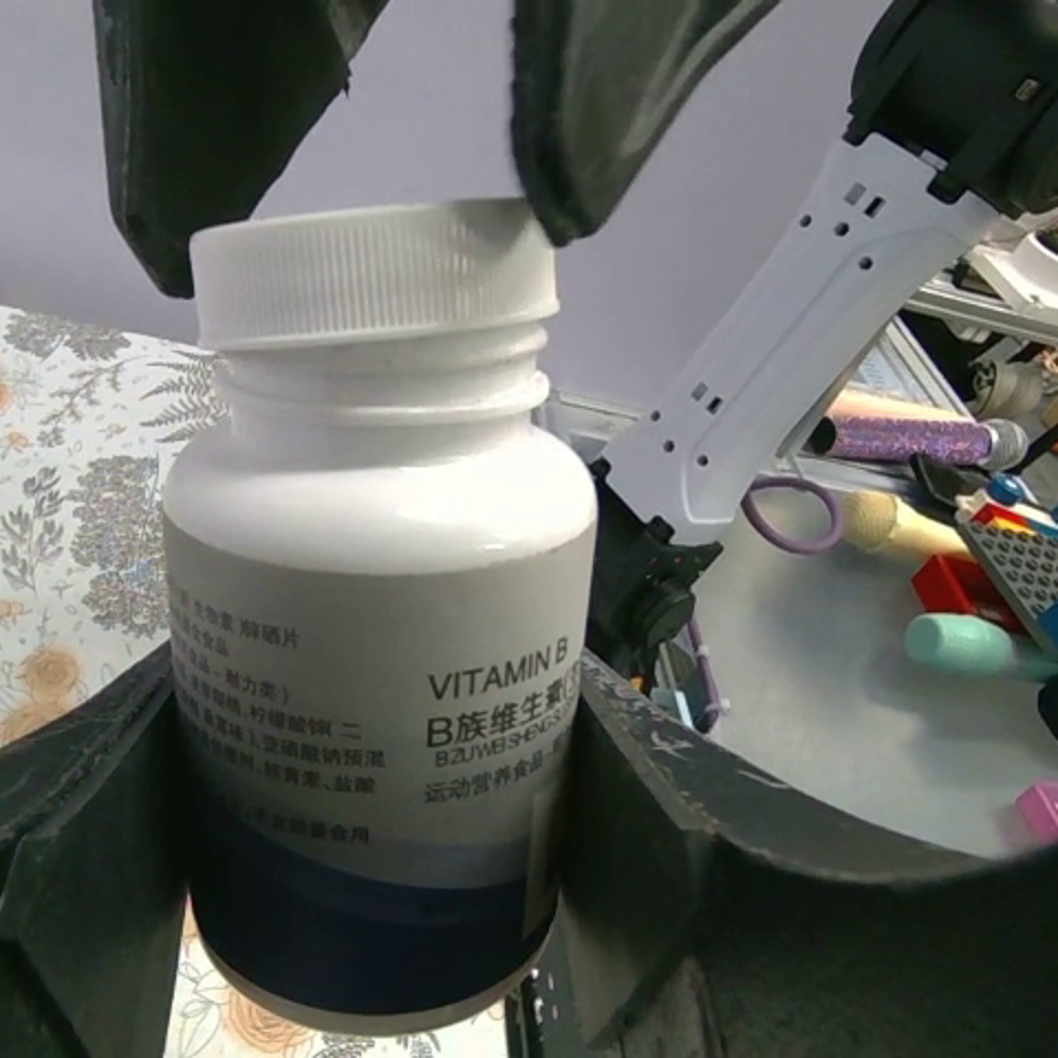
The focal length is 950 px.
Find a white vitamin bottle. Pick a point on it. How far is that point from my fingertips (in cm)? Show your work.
Where the fingertips would meet: at (374, 658), depth ≈ 14.9 cm
White vitamin bottle: at (375, 640), depth ≈ 9.4 cm
Ahead = object depth - fingertip depth = 9.4 - 14.9 = -5.5 cm
Right of the fingertips ≈ 0.1 cm
Down from the fingertips ≈ -0.9 cm
Straight-line distance = sqrt(ahead^2 + right^2 + down^2) = sqrt((-5.5)^2 + 0.1^2 + (-0.9)^2) = 5.6 cm
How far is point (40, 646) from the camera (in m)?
0.516
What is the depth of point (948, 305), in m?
1.208
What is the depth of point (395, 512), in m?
0.092
